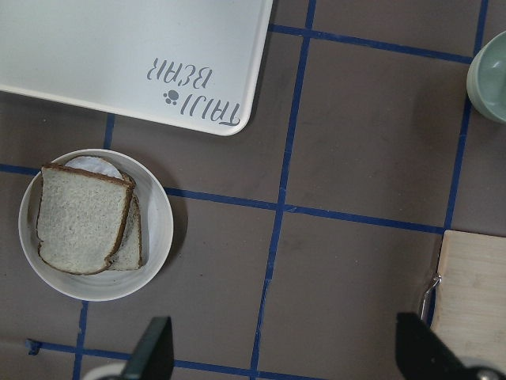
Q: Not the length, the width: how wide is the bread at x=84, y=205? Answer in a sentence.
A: The width across the bread at x=84, y=205 works out to 10.6 cm.
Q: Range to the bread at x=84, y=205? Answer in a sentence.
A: The bread at x=84, y=205 appears at a camera distance of 45.8 cm.
